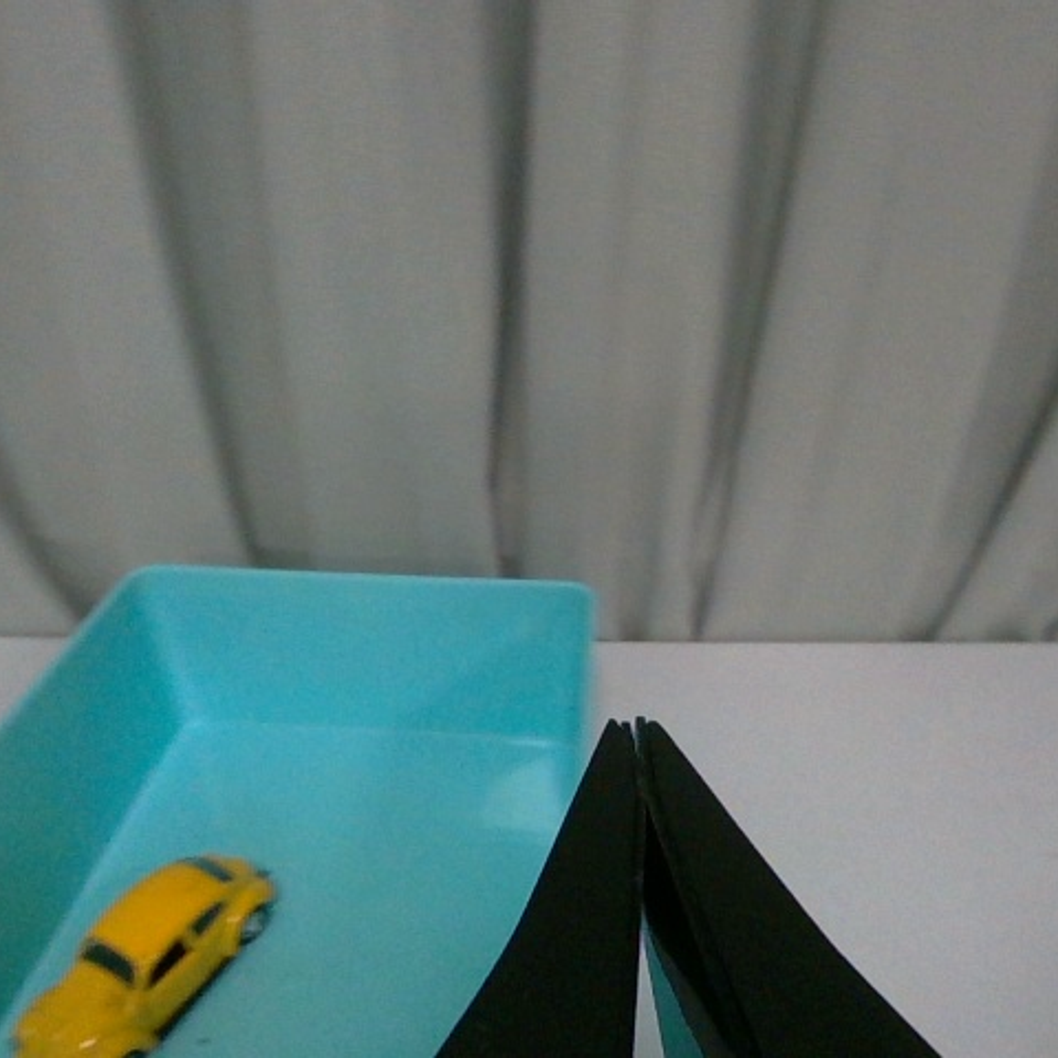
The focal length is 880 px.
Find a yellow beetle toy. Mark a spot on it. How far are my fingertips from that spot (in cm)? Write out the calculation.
Where the fingertips would meet: pixel (614, 727), depth ≈ 10.2 cm
Yellow beetle toy: pixel (148, 957), depth ≈ 32.8 cm
Forward = object depth − fingertip depth = 32.8 − 10.2 = 22.6 cm
Right of the fingertips ≈ -15.5 cm
Down from the fingertips ≈ 13.5 cm
Straight-line distance = √(forward² + right² + down²) = √(22.6² + (-15.5)² + 13.5²) = 30.5 cm
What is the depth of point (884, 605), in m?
0.537
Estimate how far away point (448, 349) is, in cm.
43.9
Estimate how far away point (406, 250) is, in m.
0.411
